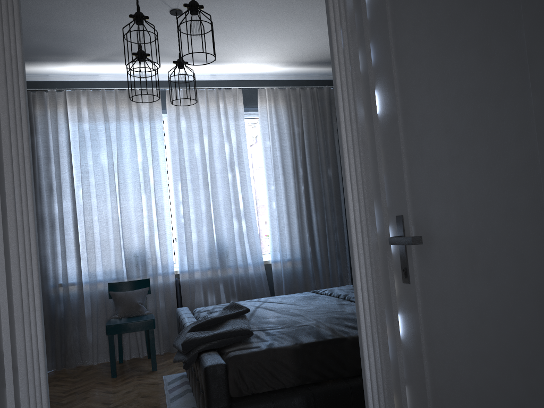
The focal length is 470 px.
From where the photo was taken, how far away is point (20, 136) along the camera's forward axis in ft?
4.34

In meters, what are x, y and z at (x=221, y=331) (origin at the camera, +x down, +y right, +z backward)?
(0.66, -0.28, -2.58)

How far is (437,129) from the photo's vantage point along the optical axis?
1250 mm

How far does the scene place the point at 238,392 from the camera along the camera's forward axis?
7.70 feet

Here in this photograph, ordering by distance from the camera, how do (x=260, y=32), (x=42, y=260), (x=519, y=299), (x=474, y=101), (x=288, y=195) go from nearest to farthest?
(x=519, y=299)
(x=474, y=101)
(x=260, y=32)
(x=42, y=260)
(x=288, y=195)

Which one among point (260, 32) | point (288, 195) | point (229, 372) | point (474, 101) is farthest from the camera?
point (288, 195)

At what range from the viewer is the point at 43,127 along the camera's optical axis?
4710 millimetres

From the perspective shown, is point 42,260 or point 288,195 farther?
point 288,195

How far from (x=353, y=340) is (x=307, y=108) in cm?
348

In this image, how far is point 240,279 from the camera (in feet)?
16.7

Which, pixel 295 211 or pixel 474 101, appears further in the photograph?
pixel 295 211

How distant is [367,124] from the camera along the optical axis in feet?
5.13

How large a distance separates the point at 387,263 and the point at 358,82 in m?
0.61

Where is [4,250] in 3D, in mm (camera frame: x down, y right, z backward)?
(101, -697, -1227)

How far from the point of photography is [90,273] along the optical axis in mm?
4687

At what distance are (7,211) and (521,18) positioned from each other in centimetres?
133

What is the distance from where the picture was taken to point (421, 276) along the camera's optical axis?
4.53 ft

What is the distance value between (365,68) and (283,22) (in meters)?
2.91

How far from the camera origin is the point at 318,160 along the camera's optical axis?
5403 mm

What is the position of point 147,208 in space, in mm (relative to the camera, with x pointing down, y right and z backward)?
(-31, -1281, -4865)

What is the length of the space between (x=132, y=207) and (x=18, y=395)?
3754 millimetres

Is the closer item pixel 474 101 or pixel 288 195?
pixel 474 101

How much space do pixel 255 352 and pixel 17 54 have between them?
170 cm
